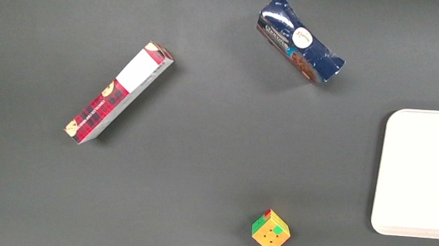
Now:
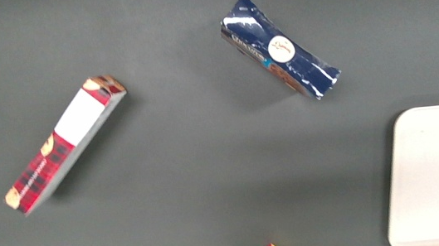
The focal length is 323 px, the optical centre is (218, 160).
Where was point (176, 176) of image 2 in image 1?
[201, 137]
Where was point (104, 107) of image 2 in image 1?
[157, 66]
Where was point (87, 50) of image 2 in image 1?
[149, 23]
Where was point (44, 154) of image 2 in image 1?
[104, 95]
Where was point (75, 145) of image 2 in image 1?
[130, 92]
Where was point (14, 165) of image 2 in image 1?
[72, 107]
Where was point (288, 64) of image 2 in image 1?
[306, 50]
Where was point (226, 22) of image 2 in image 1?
[263, 13]
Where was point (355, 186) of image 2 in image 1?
[348, 169]
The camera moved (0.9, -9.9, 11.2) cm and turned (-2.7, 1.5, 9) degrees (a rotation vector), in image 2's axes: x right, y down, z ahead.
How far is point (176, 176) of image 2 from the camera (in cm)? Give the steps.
Same point in image 1: (201, 137)
Lens distortion: small
Corrected for the turn = (201, 137) rotated by (2.7, -1.5, -9) degrees = (188, 125)
Shift in y = 125 - 176 = -51 px
Pixels from centre = 125 - 160 = -35 px
Depth = (focal length * move down - pixels from centre * move ahead) / shift = (323 * (-9.9) - (-35) * 11.2) / (-51) = (-3197.7 - (-392)) / (-51) = -2805.7 / (-51) = 55.0 cm
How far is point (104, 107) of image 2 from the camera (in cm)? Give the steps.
Same point in image 1: (157, 66)
Lens distortion: small
Corrected for the turn = (157, 66) rotated by (2.7, -1.5, -9) degrees = (132, 60)
Shift in y = 60 - 107 = -47 px
Pixels from centre = 60 - 160 = -100 px
Depth = (focal length * move down - pixels from centre * move ahead) / shift = (323 * (-9.9) - (-100) * 11.2) / (-47) = (-3197.7 - (-1120)) / (-47) = -2077.7 / (-47) = 44.2 cm
